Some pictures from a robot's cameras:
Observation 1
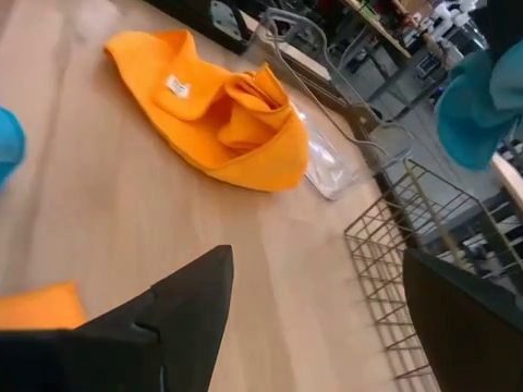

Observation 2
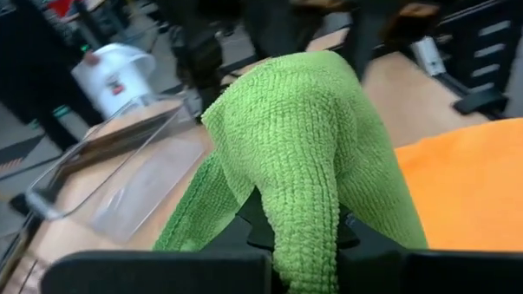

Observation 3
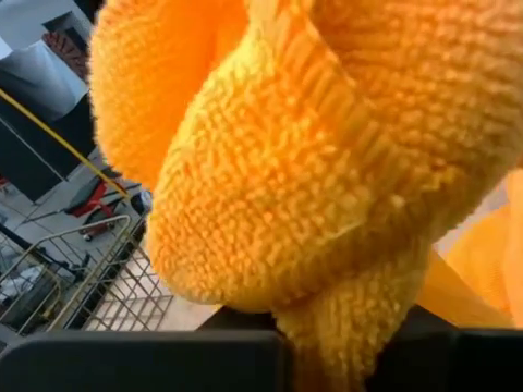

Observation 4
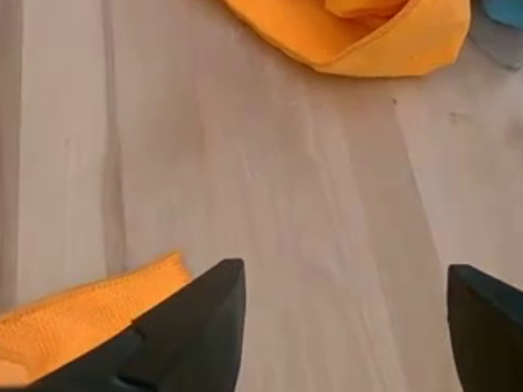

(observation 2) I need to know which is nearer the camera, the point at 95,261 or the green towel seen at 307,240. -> point at 95,261
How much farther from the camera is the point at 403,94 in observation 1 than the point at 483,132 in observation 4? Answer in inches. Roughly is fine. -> 142
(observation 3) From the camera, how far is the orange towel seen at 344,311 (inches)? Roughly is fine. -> 2
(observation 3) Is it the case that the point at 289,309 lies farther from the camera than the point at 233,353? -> yes
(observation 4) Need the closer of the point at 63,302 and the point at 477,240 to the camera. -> point at 63,302
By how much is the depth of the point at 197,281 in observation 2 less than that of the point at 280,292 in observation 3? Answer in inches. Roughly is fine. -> 1
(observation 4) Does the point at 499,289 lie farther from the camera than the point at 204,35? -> no
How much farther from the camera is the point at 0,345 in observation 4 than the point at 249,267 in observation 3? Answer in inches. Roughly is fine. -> 6
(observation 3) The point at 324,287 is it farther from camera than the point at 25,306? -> no
